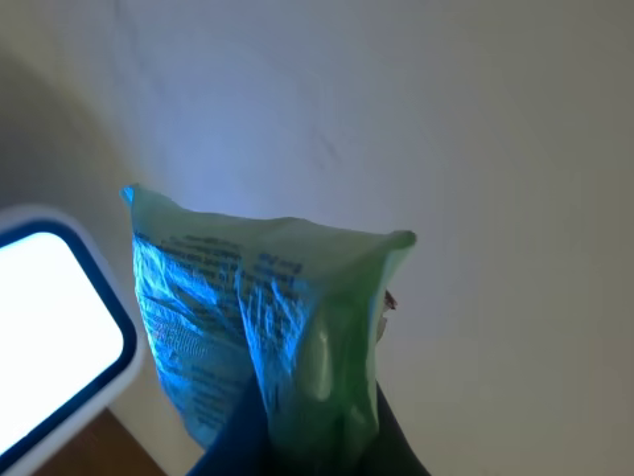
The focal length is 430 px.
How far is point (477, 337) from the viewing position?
0.749 ft

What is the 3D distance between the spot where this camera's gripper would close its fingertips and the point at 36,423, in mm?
121

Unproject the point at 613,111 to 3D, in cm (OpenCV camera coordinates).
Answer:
(12.5, -5.3, 18.2)

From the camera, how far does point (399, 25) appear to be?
0.177 meters

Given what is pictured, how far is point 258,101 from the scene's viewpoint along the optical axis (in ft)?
0.621

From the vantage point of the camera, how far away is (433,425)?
0.832 ft

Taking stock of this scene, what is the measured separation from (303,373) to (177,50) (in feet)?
0.539

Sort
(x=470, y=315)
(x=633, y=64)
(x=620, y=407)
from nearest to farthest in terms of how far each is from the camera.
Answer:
(x=633, y=64)
(x=470, y=315)
(x=620, y=407)

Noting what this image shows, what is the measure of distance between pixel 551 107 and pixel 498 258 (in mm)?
73

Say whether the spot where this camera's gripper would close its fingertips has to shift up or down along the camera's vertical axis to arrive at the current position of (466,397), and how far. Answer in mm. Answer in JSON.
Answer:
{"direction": "down", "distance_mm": 56}

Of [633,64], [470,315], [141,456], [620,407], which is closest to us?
[633,64]

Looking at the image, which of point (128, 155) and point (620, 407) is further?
point (620, 407)

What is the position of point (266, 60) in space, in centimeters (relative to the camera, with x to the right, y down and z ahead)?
(-2.2, -7.5, 18.1)

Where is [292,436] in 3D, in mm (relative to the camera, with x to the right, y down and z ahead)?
(-4, 29, 63)

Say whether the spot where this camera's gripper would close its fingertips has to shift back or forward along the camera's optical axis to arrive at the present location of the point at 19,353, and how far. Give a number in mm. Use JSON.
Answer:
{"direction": "forward", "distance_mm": 60}

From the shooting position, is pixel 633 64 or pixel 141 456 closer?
pixel 633 64

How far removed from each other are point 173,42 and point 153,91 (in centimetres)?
2.3

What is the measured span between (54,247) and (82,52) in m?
0.086

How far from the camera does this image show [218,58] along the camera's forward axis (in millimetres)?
181

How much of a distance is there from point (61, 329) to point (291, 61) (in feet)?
0.477

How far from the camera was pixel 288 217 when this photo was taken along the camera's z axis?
0.681 ft

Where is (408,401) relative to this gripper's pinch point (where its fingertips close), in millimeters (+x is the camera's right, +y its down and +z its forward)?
(55, 59, 153)

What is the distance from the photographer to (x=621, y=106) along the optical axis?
0.182m

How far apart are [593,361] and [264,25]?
239 mm

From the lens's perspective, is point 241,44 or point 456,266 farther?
point 456,266

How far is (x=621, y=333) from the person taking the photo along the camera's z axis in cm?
22.6

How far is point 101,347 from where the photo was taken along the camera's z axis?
0.594ft
